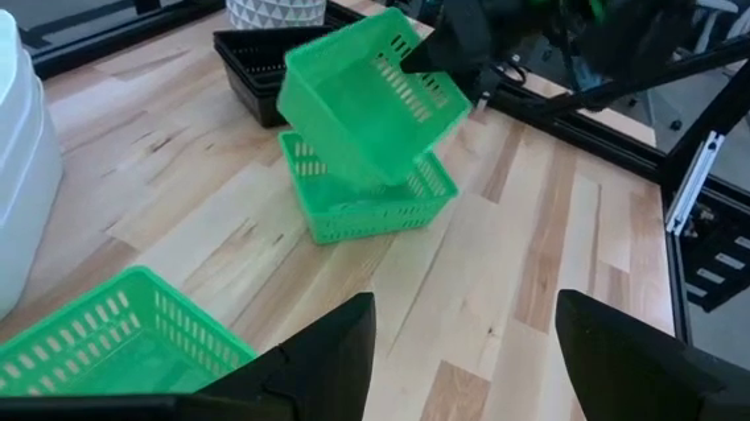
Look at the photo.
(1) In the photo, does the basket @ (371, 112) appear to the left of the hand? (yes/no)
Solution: yes
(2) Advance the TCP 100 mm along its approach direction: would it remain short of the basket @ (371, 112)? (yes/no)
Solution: yes
